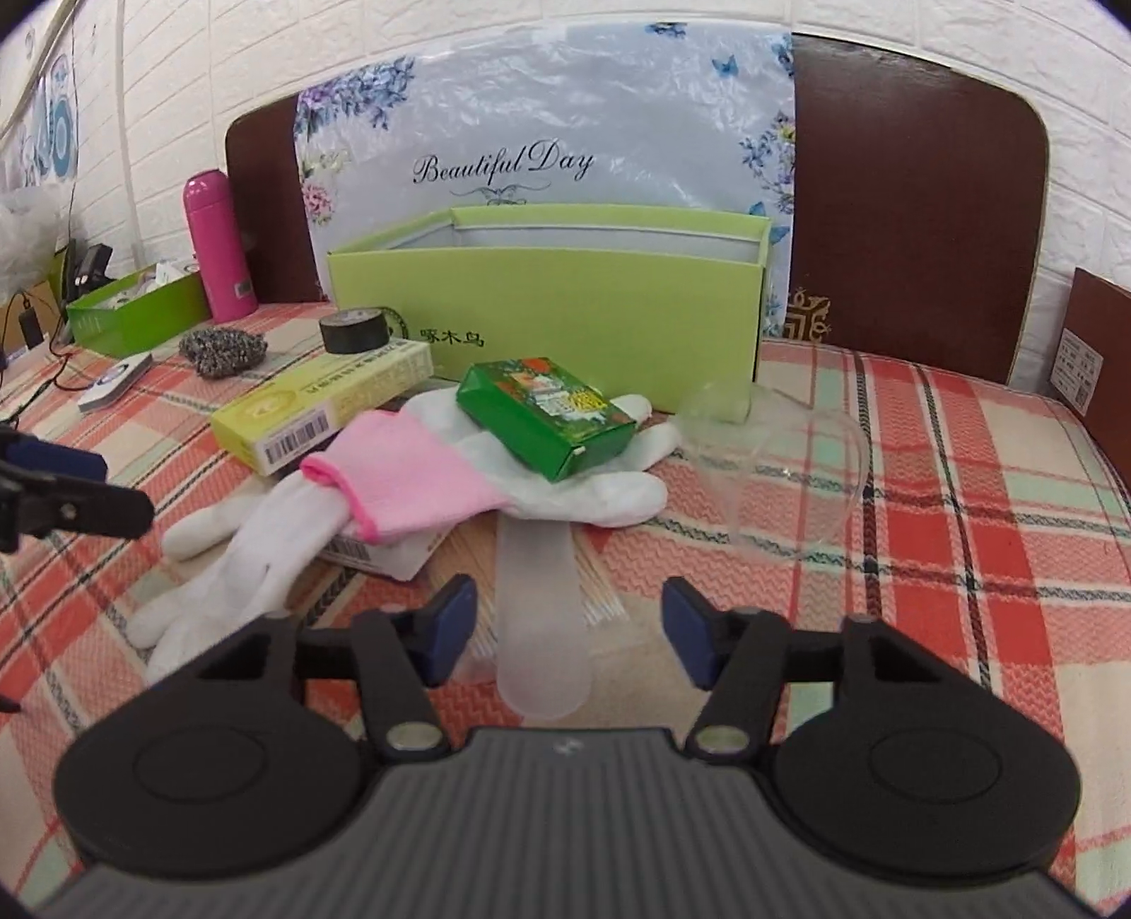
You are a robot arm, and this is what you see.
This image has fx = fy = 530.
Operator: Would the yellow-green carton near (312, 400) get closer to the centre if the camera's view shifted left?
Robot: Yes
Operator: Starting from the centre of the picture, which direction leads toward the yellow-green carton near (312, 400), left or right?
Robot: Left
